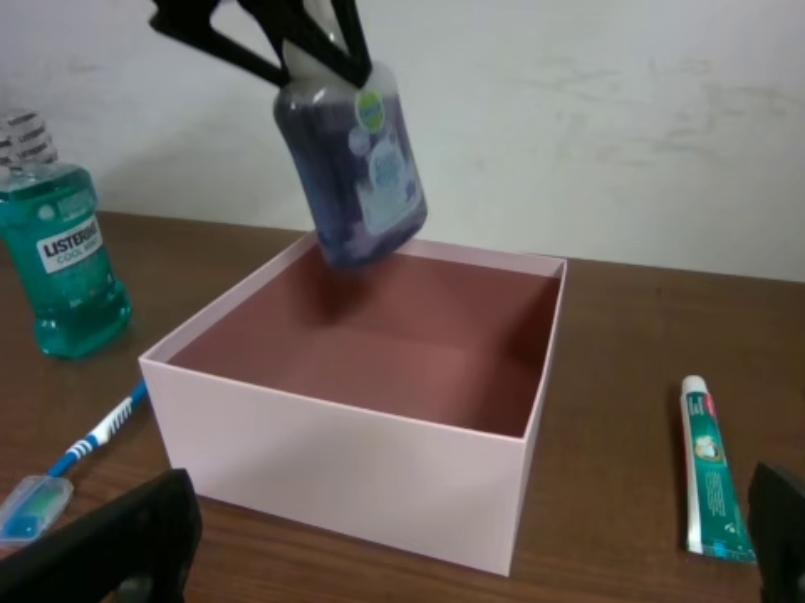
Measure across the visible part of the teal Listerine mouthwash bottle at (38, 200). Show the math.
Actual size ≈ 17.6 cm
Edge pixels: (4, 113), (97, 347)
Size in the image = √((97 - 4)² + (347 - 113)²) = 252 px
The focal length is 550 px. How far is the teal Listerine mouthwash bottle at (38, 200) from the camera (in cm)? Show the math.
Distance = focal length × actual size / size in the image = 550 × 17.6 / 252 = 38.4 cm
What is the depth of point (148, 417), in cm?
36.1
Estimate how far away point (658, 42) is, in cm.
50.8
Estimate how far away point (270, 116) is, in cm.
60.5
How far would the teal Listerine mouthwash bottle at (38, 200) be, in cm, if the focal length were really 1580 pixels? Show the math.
Distance = focal length × actual size / size in the image = 1580 × 17.6 / 252 = 110.3 cm
